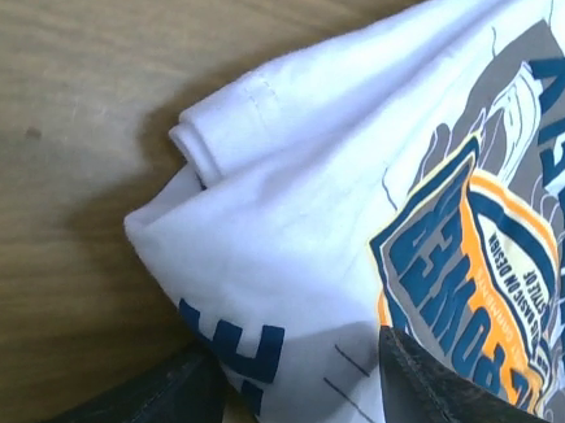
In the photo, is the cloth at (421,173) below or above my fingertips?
The cloth at (421,173) appears above the fingertips in the photo.
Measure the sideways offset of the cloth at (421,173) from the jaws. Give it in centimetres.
3.6 cm right, roughly.
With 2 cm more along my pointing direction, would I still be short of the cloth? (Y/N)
Y
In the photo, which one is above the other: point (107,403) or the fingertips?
The fingertips appear above point (107,403) in the photo.
